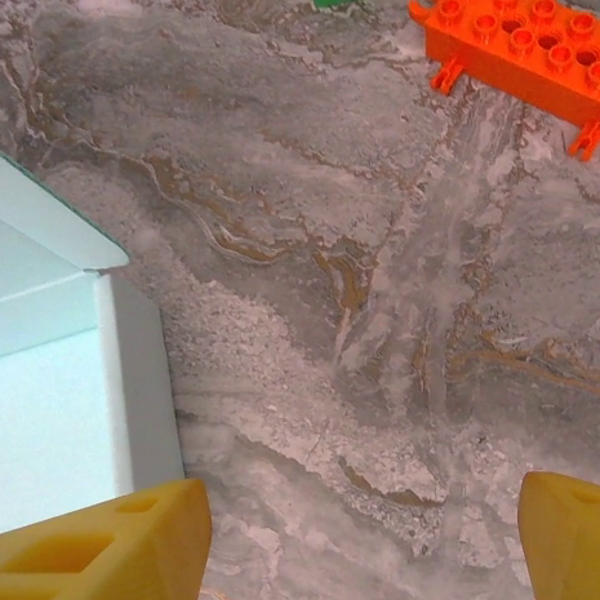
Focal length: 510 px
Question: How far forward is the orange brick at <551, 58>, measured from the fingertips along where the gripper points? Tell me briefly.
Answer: Close to 139 mm.

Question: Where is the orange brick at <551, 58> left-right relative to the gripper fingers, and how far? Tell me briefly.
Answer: Close to 71 mm to the right.

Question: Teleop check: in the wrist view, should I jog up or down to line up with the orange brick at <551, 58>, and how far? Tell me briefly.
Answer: 77 mm up relative to the gripper axis.

